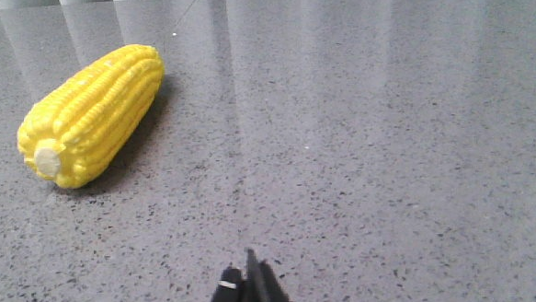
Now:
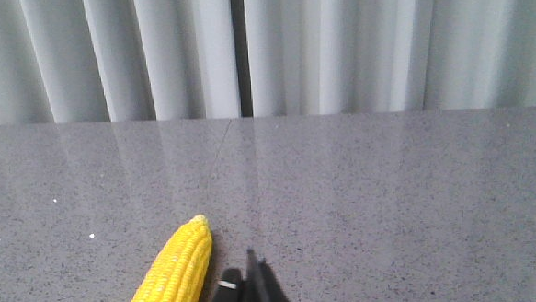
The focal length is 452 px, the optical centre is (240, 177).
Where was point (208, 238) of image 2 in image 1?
[156, 61]
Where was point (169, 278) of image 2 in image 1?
[97, 76]
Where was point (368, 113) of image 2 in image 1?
out of view
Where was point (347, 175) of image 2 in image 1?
[331, 25]
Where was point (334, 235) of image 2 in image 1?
[314, 68]
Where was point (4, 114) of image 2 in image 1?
out of view
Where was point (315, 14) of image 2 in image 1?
out of view
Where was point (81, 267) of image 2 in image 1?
[2, 108]
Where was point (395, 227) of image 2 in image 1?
[388, 58]
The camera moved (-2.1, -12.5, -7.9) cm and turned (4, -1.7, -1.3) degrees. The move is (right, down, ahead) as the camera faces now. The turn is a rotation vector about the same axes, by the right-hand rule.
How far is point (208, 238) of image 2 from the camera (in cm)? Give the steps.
In image 1: (156, 61)
Lens distortion: small
Corrected for the turn = (156, 61) rotated by (-4, 1.7, 1.3) degrees = (173, 93)
Shift in y = 93 - 238 = -145 px
Pixels from centre = 93 - 177 = -84 px
Depth = (focal length · move down - pixels from centre · move ahead) / shift = (452 · (-12.5) - (-84) · (-7.9)) / (-145) = (-5650 - 663.6) / (-145) = -6313.6 / (-145) = 43.5 cm
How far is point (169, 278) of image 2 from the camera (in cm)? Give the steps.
In image 1: (97, 76)
Lens distortion: small
Corrected for the turn = (97, 76) rotated by (-4, 1.7, 1.3) degrees = (115, 106)
Shift in y = 106 - 278 = -172 px
Pixels from centre = 106 - 177 = -71 px
Depth = (focal length · move down - pixels from centre · move ahead) / shift = (452 · (-12.5) - (-71) · (-7.9)) / (-172) = (-5650 - 560.9) / (-172) = -6210.9 / (-172) = 36.1 cm
